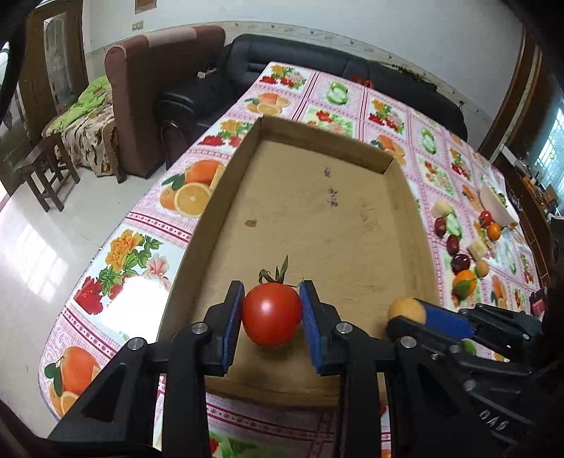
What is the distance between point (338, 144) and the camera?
0.907 feet

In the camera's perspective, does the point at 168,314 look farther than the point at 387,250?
No

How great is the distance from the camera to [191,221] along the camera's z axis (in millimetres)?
194

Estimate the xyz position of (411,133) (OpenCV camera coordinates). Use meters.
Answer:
(0.323, -0.224, 0.384)

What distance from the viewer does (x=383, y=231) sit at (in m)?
0.223

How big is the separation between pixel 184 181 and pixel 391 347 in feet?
0.767

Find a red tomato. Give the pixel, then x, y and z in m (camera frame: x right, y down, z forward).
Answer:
(270, 319), at (0.000, 0.041, 0.096)

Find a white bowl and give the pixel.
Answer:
[494,206]

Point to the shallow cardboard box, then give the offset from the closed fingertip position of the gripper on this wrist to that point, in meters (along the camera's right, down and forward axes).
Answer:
(317, 211), offset (0.048, -0.055, 0.092)

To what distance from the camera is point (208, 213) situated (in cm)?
16.5

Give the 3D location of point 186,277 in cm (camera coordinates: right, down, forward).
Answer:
(-5.7, 3.2, 13.6)

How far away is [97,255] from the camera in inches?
6.16

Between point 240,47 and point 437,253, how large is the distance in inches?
63.48

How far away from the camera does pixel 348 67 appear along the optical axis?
1.031 metres

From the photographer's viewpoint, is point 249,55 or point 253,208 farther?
point 249,55

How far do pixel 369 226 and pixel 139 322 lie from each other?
23.9cm

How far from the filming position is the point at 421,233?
0.620ft

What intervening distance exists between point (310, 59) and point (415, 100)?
75.6 cm

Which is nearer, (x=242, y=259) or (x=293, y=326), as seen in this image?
(x=293, y=326)

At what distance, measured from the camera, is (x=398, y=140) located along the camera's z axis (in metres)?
0.369
